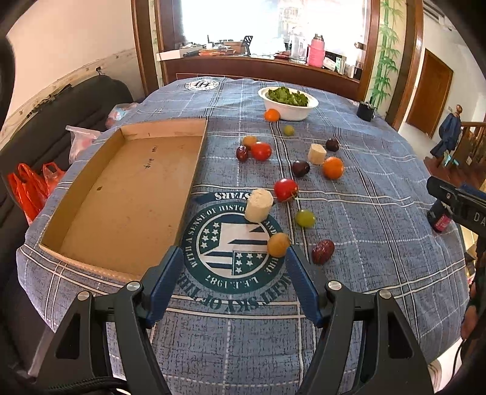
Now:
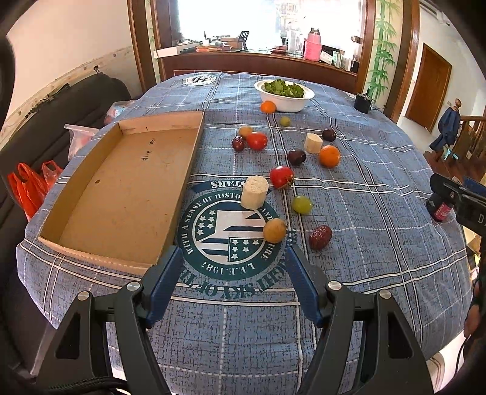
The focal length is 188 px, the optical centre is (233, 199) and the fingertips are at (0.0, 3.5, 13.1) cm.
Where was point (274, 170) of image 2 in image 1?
[278, 183]
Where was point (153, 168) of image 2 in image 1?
[155, 176]
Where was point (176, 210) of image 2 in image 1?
[181, 222]
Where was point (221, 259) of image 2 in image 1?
[225, 272]
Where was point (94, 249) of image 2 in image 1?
[96, 259]
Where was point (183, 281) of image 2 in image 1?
[187, 294]
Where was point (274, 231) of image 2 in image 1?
[278, 246]
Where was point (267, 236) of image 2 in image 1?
[271, 250]
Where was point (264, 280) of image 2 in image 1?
[267, 294]
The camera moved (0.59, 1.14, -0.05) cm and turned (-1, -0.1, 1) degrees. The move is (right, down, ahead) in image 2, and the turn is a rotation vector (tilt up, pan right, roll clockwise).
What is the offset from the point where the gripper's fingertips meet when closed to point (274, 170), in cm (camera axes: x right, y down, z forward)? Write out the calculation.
Match in image 1: (278, 183)
Lens distortion: small
With the camera's turn undone = (278, 183) rotated by (1, 0.1, -1) degrees = (278, 179)
Shift in y = 179 − 170 = 9 px, too small to triangulate
Depth ≈ 24.0 cm
Right of the camera = (x − centre x) × depth ÷ focal length = (274 − 233) × 24.0 ÷ 188 = 5.2 cm
Down from the camera = (y − centre y) × depth ÷ focal length = (170 − 199) × 24.0 ÷ 188 = -3.7 cm
Offset = (right, down, depth) − fingertips = (5.2, -3.7, 24.0) − (0.0, 3.5, 13.1) = (5.2, -7.2, 10.9) cm
Between the fingers? no
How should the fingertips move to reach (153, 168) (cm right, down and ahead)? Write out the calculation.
Match in image 1: (155, 176)
Lens distortion: small
With the camera's turn undone = (155, 176) rotated by (1, 0.1, -1) degrees = (155, 174)
Shift in y = 174 − 168 = 6 px, too small to triangulate
Depth ≈ 27.6 cm
Right of the camera ≈ -12.8 cm
Down from the camera ≈ -4.9 cm
Offset = (right, down, depth) − fingertips = (-12.8, -4.9, 27.6) − (0.0, 3.5, 13.1) = (-12.8, -8.4, 14.5) cm
Between the fingers? no
